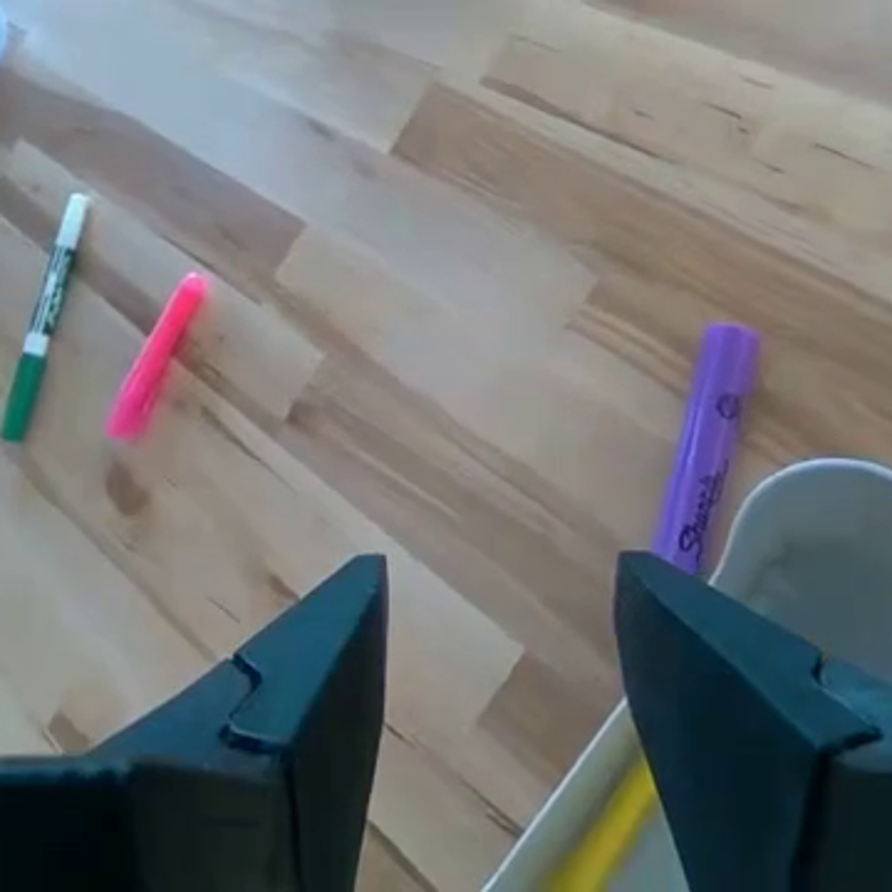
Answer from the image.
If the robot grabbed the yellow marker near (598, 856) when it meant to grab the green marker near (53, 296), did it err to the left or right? right
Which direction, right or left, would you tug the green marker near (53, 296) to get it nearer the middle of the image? right
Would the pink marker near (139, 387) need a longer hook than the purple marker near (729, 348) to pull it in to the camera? yes
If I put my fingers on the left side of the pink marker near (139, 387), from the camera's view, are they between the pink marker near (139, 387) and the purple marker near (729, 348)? no
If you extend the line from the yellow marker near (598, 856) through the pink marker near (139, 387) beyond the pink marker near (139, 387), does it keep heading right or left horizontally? left
